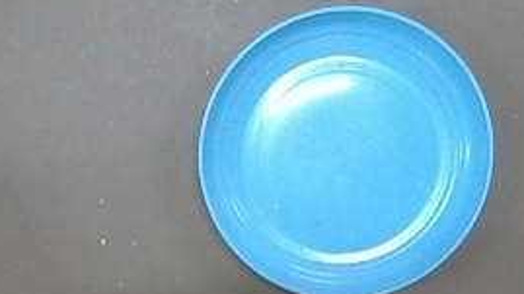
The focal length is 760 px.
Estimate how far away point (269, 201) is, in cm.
53.3
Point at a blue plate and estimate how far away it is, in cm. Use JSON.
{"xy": [345, 131], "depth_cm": 52.5}
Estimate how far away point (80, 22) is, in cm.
53.2
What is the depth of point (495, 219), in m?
0.533
